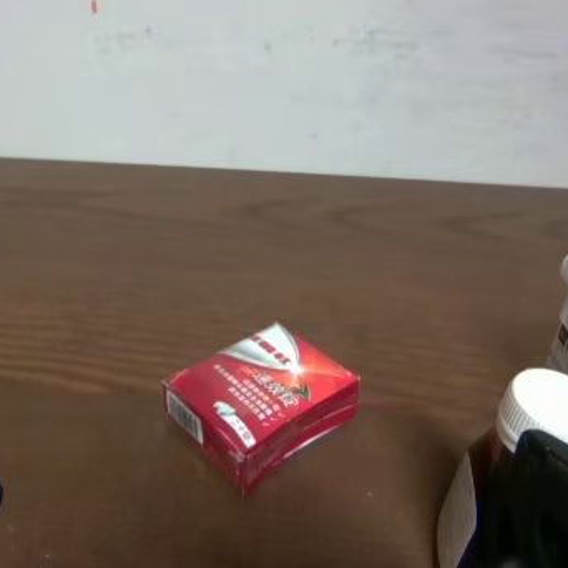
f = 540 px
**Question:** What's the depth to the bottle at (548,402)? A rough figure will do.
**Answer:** ~18 cm

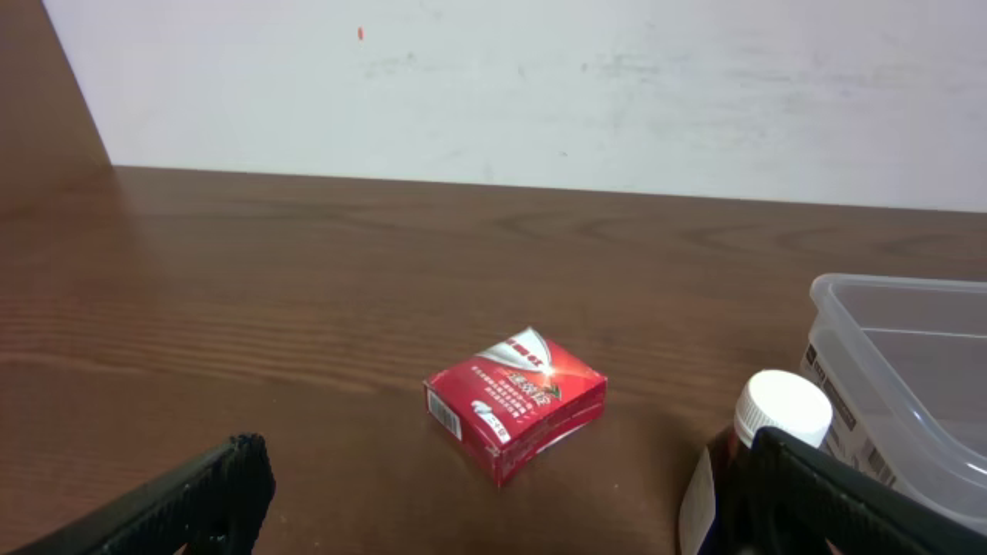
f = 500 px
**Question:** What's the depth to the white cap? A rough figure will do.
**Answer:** ~18 cm

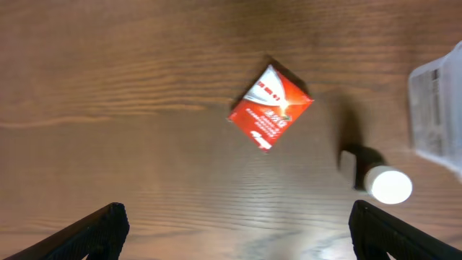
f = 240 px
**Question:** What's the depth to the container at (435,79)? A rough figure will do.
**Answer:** ~23 cm

